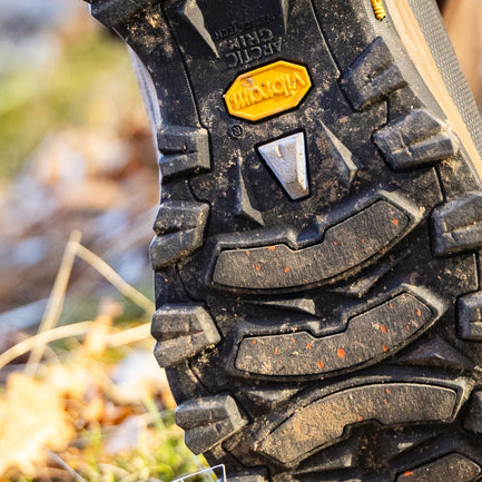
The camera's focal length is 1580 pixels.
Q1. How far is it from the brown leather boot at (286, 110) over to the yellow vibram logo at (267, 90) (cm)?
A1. 0.9

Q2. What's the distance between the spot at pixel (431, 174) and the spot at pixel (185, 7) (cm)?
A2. 9.2

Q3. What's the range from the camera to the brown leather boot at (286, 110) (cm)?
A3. 48.9

